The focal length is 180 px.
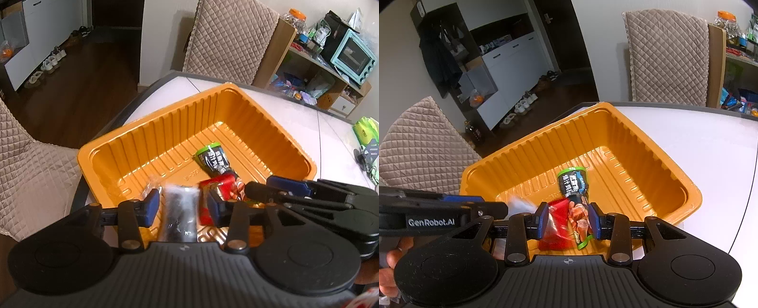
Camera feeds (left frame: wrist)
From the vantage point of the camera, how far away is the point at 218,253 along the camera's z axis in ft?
0.19

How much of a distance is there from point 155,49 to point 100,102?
596mm

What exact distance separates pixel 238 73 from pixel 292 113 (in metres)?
0.66

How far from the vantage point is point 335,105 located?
3.122 ft

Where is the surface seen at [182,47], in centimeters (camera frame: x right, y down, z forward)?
(-4.2, -73.5, 109.2)

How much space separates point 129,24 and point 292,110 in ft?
8.66

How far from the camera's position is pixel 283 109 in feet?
1.37

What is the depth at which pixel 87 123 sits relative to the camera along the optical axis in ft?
3.74

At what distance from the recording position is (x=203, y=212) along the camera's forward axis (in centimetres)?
21.7

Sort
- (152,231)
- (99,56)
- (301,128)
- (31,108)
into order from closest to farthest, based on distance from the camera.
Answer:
(152,231) → (301,128) → (31,108) → (99,56)

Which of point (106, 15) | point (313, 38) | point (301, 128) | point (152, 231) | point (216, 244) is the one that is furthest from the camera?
point (106, 15)

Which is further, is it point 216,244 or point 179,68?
point 179,68

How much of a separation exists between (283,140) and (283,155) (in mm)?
25

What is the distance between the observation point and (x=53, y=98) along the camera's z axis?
1.20 metres

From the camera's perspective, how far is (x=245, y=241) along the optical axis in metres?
0.06

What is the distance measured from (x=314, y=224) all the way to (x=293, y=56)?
4.742 feet

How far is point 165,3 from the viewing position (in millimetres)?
808

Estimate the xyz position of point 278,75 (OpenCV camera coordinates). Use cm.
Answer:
(60.5, -52.1, 103.3)

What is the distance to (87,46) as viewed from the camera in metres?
1.73

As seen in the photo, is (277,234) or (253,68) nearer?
(277,234)

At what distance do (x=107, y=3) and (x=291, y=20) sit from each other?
8.050 ft

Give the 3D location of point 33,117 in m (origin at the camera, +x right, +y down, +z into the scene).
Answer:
(-1.307, -0.297, 1.061)

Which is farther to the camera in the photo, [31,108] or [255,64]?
[31,108]
